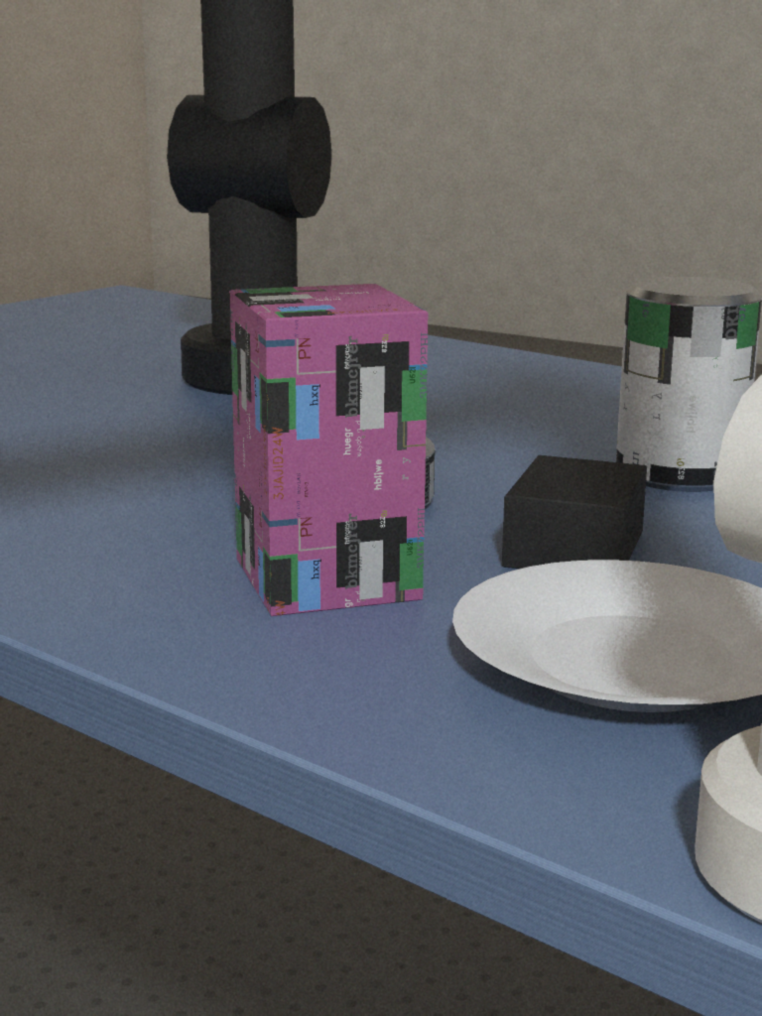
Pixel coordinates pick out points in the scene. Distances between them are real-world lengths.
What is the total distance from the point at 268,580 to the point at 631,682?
165 mm

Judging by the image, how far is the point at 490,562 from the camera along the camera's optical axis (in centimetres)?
68.3

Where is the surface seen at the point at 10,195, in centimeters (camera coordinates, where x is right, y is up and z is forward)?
(-119.0, 100.2, 454.5)

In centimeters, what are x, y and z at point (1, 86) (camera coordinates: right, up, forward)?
(-119.0, 132.0, 443.6)

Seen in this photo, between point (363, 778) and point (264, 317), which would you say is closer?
point (363, 778)

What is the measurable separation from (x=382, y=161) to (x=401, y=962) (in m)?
3.54

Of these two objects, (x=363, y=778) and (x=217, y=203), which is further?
(x=217, y=203)

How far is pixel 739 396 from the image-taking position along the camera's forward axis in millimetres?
779

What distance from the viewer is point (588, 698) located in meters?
0.53

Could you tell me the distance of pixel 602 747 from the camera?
505 mm

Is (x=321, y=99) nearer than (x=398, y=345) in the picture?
No

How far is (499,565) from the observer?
2.229 feet

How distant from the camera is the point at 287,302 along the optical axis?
0.61 meters

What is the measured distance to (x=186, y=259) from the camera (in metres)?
5.12

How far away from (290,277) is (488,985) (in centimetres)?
77.3

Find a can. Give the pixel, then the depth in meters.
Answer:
(684, 375), 0.768 meters

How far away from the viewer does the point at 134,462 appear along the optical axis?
2.750 ft

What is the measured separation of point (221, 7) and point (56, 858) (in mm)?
1034
